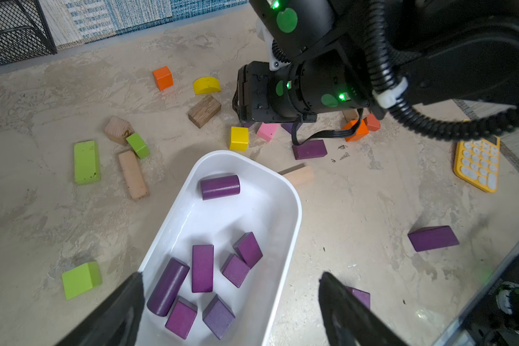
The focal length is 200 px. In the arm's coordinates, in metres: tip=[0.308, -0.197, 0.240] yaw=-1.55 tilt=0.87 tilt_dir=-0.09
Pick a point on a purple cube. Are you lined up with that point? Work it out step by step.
Purple cube: at (183, 315)
Where the gripper would land if lowered straight down: (214, 264)
Error right in the picture ~ -0.036 m
Error up in the picture ~ -0.051 m
Picture right, in the arm's axes = (cos(yaw), sin(yaw)) = (cos(-1.55), sin(-1.55)) = (0.021, -1.000)
Picture up, in the arm's axes = (-sin(yaw), cos(yaw)) = (1.000, 0.021)
Move = error right * picture right + error up * picture up = -0.036 * (0.021, -1.000) + (-0.051) * (1.000, 0.021) = (-0.052, 0.035) m
Goal = tip + move = (0.308, -0.197) + (-0.052, 0.035) = (0.256, -0.162) m
Length of the move = sqrt((-0.052)**2 + 0.035**2) = 0.063 m
Lined up (within 0.02 m)? 0.063 >= 0.02, so no
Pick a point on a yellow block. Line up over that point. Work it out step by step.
Yellow block: at (207, 84)
Where the gripper would land if lowered straight down: (214, 264)
Error right in the picture ~ -0.024 m
Error up in the picture ~ 0.294 m
Picture right, in the arm's axes = (cos(yaw), sin(yaw)) = (cos(-1.55), sin(-1.55)) = (0.021, -1.000)
Picture up, in the arm's axes = (-sin(yaw), cos(yaw)) = (1.000, 0.021)
Move = error right * picture right + error up * picture up = -0.024 * (0.021, -1.000) + 0.294 * (1.000, 0.021) = (0.293, 0.030) m
Goal = tip + move = (0.308, -0.197) + (0.293, 0.030) = (0.601, -0.167) m
Length of the move = sqrt(0.293**2 + 0.030**2) = 0.295 m
Lined up before moving (within 0.02 m)? 0.295 >= 0.02, so no
